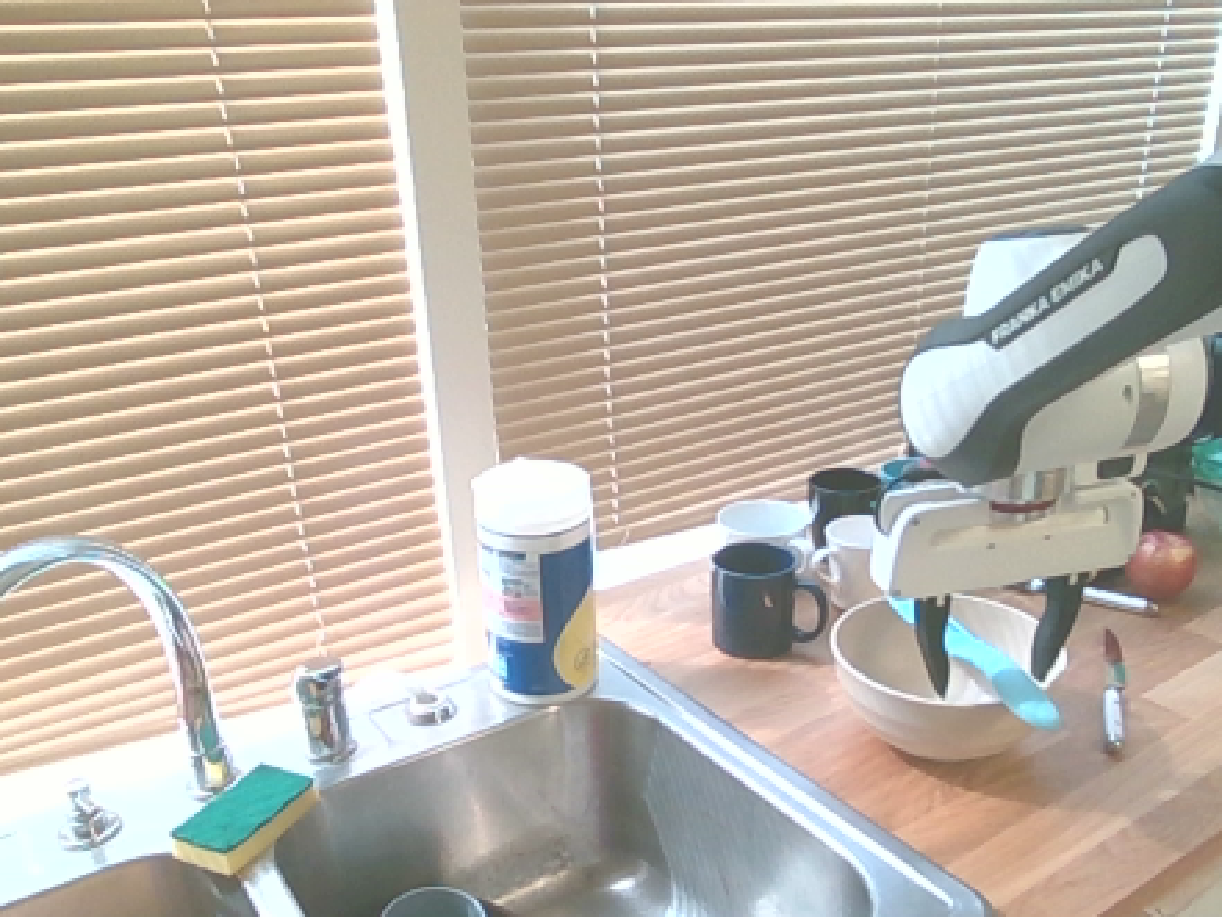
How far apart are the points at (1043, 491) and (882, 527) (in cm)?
10.9
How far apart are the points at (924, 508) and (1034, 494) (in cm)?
7.2
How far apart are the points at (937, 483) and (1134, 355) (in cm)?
25.8
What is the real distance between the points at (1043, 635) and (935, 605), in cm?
10.7
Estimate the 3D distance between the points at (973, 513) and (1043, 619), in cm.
13.3
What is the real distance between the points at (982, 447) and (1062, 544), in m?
0.230
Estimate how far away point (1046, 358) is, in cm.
55.7
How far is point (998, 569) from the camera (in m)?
0.800
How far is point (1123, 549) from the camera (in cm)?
81.0
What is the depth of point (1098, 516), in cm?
79.8
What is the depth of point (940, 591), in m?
0.809
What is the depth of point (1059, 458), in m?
0.640
